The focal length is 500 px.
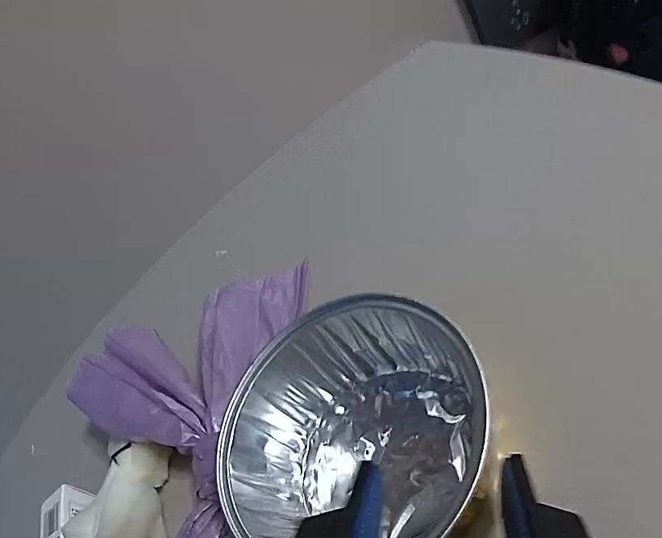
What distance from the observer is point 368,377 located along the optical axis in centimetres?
14.5

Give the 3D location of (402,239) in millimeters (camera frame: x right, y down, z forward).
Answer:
(30, -12, 210)

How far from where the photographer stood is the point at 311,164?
0.30m

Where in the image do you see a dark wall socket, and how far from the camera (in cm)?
[514, 2], 35.4 cm

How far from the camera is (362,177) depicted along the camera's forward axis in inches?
10.22

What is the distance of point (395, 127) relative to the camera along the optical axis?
0.28 metres

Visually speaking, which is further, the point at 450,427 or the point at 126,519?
the point at 126,519

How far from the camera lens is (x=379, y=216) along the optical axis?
9.02 inches

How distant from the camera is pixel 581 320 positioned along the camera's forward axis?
141mm

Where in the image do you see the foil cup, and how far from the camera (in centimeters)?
(352, 422), 14.6 centimeters

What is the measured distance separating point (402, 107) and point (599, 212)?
0.16 m

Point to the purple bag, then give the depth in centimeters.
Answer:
(159, 398), 18.1 centimeters

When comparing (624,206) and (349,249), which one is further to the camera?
(349,249)

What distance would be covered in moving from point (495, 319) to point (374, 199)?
0.332 ft

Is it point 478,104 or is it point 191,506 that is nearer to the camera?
point 191,506

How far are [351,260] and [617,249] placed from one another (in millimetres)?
112

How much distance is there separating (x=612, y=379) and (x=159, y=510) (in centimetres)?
17.0

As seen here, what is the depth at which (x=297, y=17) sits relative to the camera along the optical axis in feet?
0.99

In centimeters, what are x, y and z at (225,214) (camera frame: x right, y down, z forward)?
(-7.0, -3.7, 31.8)

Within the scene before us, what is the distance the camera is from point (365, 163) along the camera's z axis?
10.56 inches
